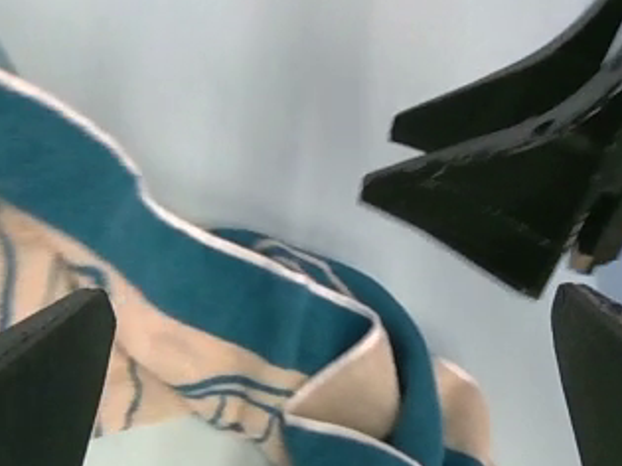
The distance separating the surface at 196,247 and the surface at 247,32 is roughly 0.162 m.
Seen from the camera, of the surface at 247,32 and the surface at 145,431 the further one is the surface at 247,32.
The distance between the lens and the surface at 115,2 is 0.455 m.
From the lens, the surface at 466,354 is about 0.535 m away.
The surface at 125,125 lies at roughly 0.444 m from the camera.
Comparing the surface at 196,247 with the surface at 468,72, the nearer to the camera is the surface at 196,247.
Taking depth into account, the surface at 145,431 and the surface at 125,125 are 0.173 m apart.
